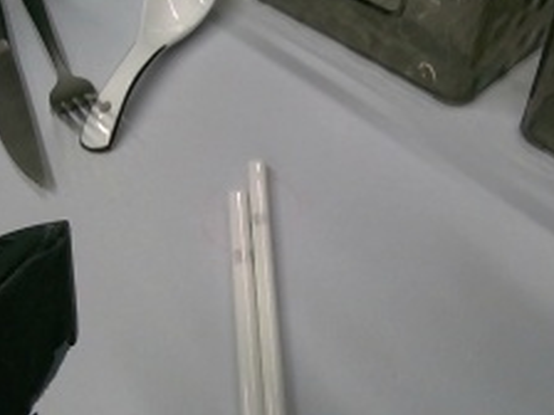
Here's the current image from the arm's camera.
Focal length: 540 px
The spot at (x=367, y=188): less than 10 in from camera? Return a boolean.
true
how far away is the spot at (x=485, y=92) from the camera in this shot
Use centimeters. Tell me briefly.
Looking through the camera, the spot at (x=485, y=92) is about 23.7 cm away.
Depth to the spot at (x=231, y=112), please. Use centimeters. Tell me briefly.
Seen from the camera, the spot at (x=231, y=112) lies at a depth of 25.1 cm.
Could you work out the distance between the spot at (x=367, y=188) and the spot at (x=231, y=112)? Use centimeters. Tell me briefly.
distance from the spot at (x=367, y=188) to the spot at (x=231, y=112) is roughly 7.8 cm
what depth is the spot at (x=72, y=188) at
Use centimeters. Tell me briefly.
The z-distance from the camera to the spot at (x=72, y=188) is 23.3 cm.
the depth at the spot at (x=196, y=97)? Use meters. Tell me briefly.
Looking through the camera, the spot at (x=196, y=97) is about 0.261 m away.
